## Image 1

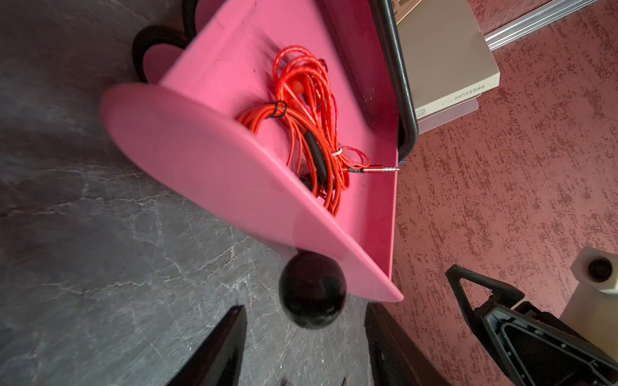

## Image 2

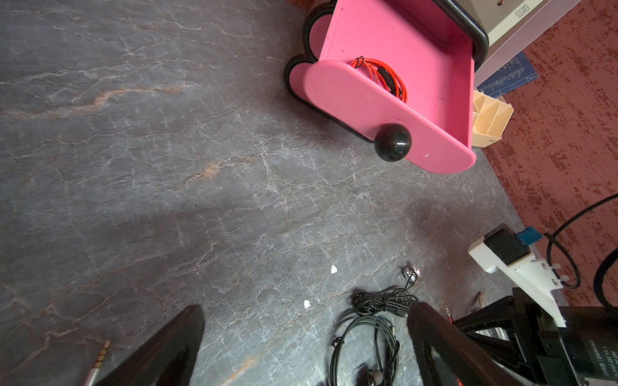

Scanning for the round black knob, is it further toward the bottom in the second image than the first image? no
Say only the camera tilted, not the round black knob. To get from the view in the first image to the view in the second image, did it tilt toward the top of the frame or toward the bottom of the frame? toward the bottom of the frame
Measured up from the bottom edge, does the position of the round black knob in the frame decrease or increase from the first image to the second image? increase
